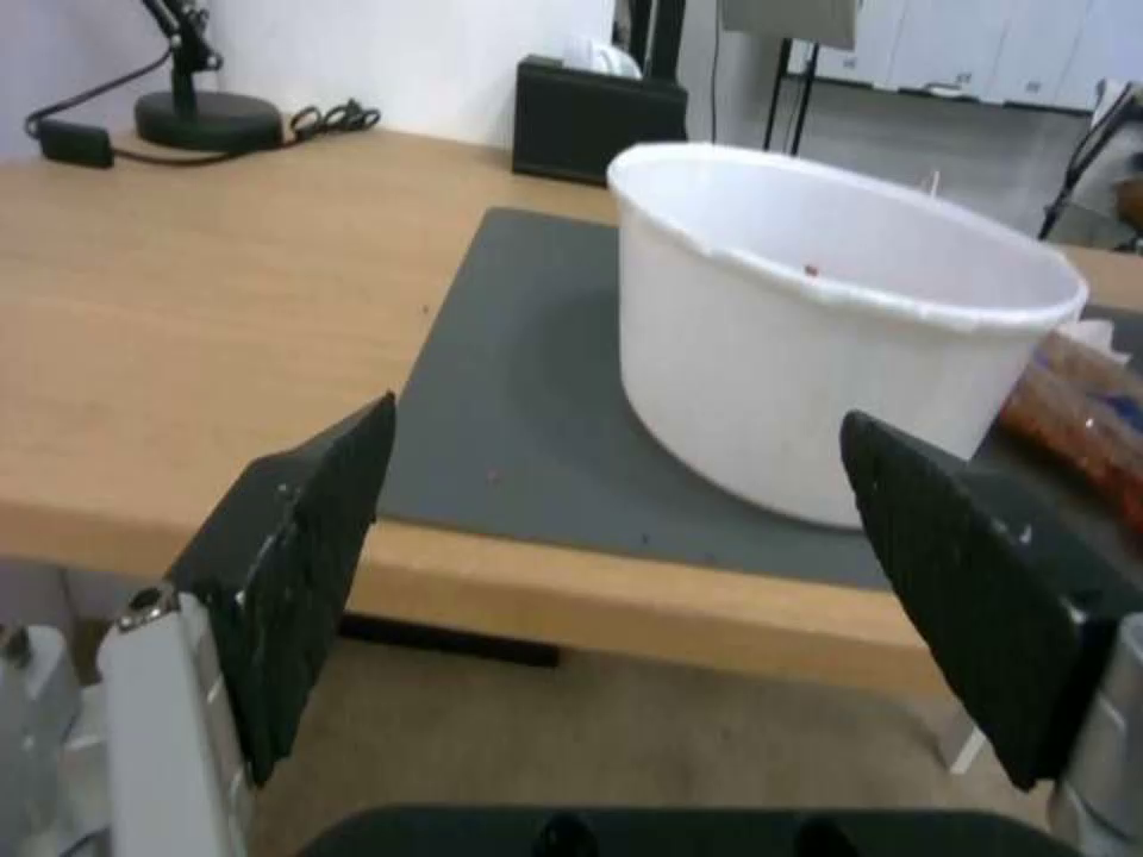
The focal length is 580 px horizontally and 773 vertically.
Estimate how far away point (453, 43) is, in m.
0.770
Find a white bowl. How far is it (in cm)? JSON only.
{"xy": [799, 293], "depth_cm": 21.8}
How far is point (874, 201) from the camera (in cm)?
37.4
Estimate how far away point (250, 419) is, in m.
0.291
